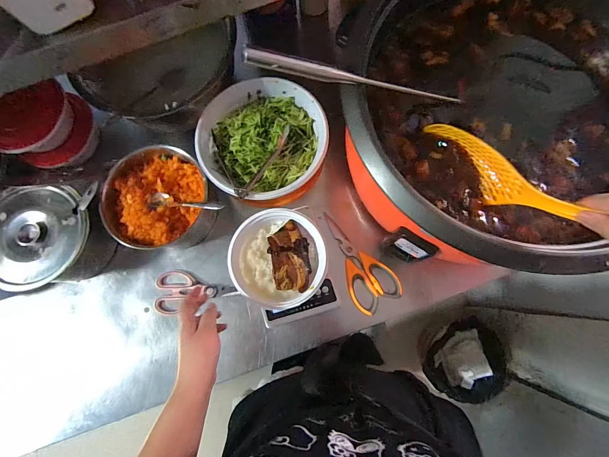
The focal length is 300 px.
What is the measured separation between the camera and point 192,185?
0.583 m

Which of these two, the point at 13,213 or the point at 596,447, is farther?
the point at 596,447

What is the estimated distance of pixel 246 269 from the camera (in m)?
0.535

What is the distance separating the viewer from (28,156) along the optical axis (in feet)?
1.853

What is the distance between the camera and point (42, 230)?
545 mm

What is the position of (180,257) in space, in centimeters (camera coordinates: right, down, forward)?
(-26.4, 6.2, 64.1)

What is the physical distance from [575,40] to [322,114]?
433mm

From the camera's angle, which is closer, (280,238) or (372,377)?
(372,377)

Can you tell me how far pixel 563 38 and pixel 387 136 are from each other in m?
0.370

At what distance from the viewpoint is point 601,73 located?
0.490 metres

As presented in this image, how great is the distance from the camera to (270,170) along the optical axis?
1.837ft

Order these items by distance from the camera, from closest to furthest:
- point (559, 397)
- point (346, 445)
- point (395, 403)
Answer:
1. point (346, 445)
2. point (395, 403)
3. point (559, 397)

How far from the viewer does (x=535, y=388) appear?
107.0 cm

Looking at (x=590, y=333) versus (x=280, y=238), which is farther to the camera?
(x=590, y=333)

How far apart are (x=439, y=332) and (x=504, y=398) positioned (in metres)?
0.299

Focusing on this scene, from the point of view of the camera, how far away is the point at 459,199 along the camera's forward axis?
1.414ft

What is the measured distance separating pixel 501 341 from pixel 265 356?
39.58 inches

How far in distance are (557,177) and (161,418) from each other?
2.107ft

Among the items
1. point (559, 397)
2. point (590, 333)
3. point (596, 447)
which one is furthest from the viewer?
point (559, 397)

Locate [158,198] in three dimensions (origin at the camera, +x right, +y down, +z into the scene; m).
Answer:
(-0.275, -0.056, 0.565)

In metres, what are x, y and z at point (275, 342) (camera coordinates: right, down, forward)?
(-0.058, 0.223, 0.591)

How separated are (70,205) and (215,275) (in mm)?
289

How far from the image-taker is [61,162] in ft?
1.964
